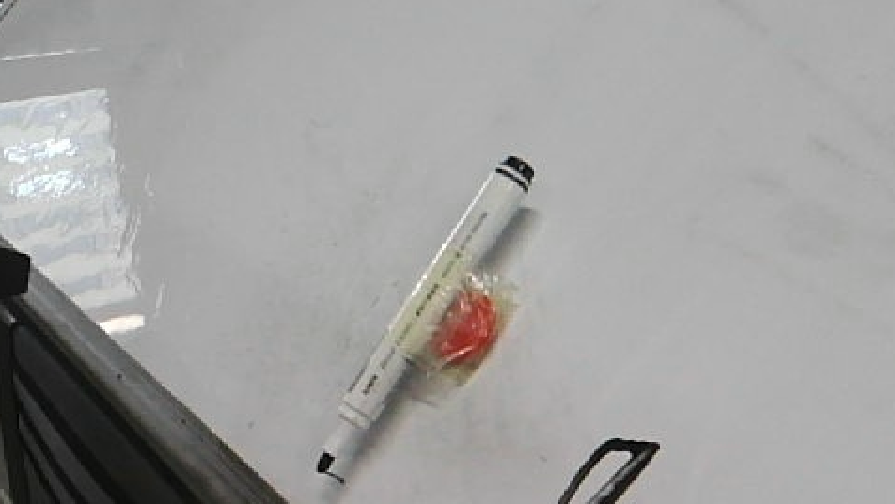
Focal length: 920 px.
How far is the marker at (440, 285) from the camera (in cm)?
35.3
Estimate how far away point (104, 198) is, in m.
0.59
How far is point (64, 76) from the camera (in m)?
0.72
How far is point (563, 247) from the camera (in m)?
0.35
